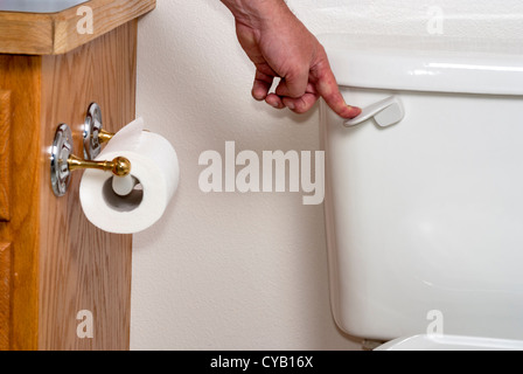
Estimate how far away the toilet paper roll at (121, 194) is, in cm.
151.2
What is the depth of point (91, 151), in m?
1.488
